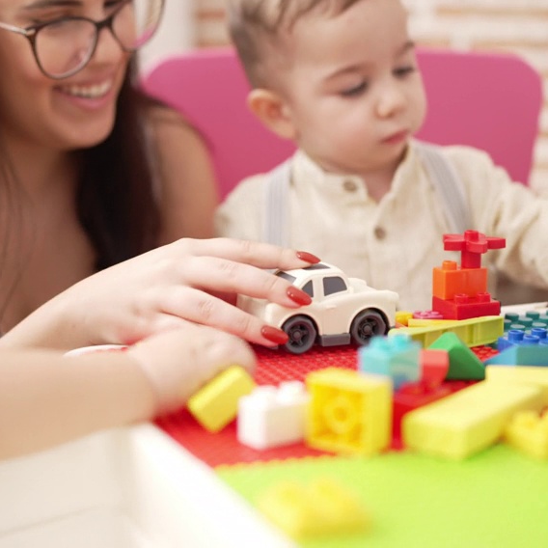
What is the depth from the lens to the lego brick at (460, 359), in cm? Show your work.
Edge pixels: (439, 336), (479, 381)
True span across the line of sight: about 3.8 cm
Span in the image = sqrt((479 - 439)^2 + (381 - 336)^2) = 60 px
Focal length: about 1050 px
Distance = focal length * true span / span in the image = 1050 * 3.8 / 60 = 66.5 cm
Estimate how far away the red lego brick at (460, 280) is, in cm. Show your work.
Edge pixels: (432, 279), (487, 279)
True span across the line of sight: about 4.2 cm
Span in the image = 487 - 432 = 55 px
Distance = focal length * true span / span in the image = 1050 * 4.2 / 55 = 80.2 cm
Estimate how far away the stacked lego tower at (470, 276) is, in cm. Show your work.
Edge pixels: (468, 229), (468, 318)
True span across the line of sight: about 6.8 cm
Span in the image = 318 - 229 = 89 px
Distance = focal length * true span / span in the image = 1050 * 6.8 / 89 = 80.2 cm
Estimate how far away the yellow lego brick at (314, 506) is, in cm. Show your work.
Edge pixels: (264, 516), (361, 502)
True span across the line of sight: about 4.2 cm
Span in the image = sqrt((361 - 264)^2 + (516 - 502)^2) = 98 px
Distance = focal length * true span / span in the image = 1050 * 4.2 / 98 = 45.0 cm
